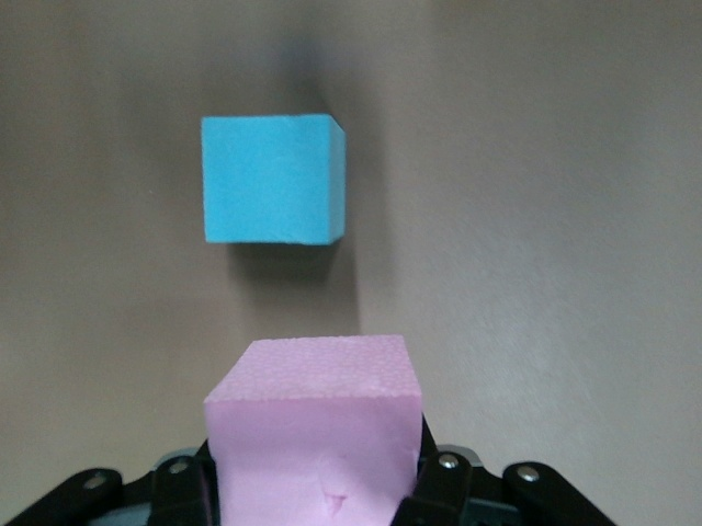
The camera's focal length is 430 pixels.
Q1. How far apart are the point at x=305, y=231 and the pink block near x=315, y=421 in real space, point to point?
A) 199 mm
B) 376 mm
C) 106 mm
A1. C) 106 mm

Q2. Check whether the point at x=672, y=49 lies at a greater depth than the pink block near x=315, y=421.
A) Yes
B) No
A2. A) Yes

Q3. Which one's nearer, the point at x=25, y=240 or the point at x=558, y=63?
A) the point at x=558, y=63
B) the point at x=25, y=240
A3. A) the point at x=558, y=63

